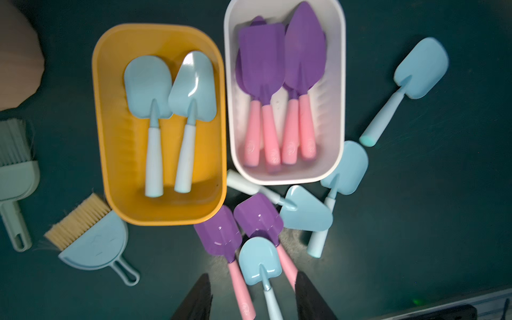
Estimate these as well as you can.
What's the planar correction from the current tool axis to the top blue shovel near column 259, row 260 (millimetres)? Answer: Move 10mm right and 202mm down.
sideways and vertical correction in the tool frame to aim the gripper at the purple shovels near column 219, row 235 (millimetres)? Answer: The gripper should go 60mm left and 151mm down.
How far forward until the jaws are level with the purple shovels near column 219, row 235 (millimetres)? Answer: Close to 169mm.
